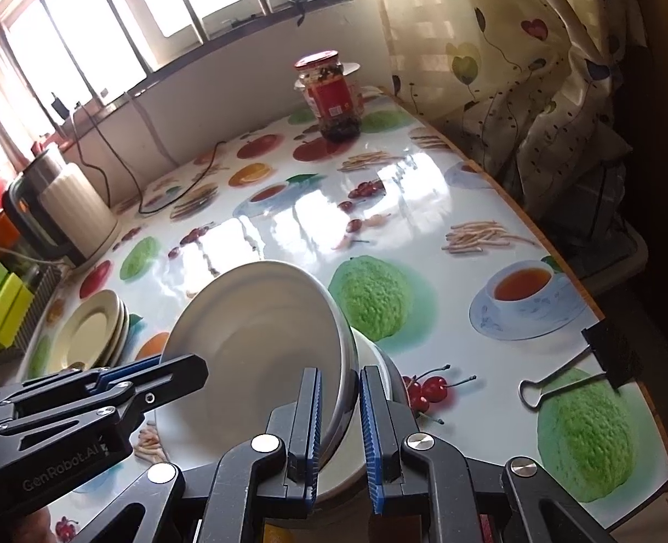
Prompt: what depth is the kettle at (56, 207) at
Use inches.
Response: The kettle at (56, 207) appears at a camera distance of 17.3 inches.

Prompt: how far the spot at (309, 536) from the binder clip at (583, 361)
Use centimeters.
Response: Measured point to point, the spot at (309, 536) and the binder clip at (583, 361) are 21.3 centimeters apart.

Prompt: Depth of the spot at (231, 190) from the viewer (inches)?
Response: The spot at (231, 190) lies at roughly 19.4 inches from the camera.

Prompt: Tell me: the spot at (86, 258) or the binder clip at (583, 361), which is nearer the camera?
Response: The spot at (86, 258) and the binder clip at (583, 361) differ in depth, and the closer of them is the binder clip at (583, 361).

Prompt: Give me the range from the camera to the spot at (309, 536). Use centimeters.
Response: The distance between the lens and the spot at (309, 536) is 16.2 centimeters.

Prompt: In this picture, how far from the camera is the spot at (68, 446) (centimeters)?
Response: The camera sees the spot at (68, 446) at a depth of 6.9 centimeters.

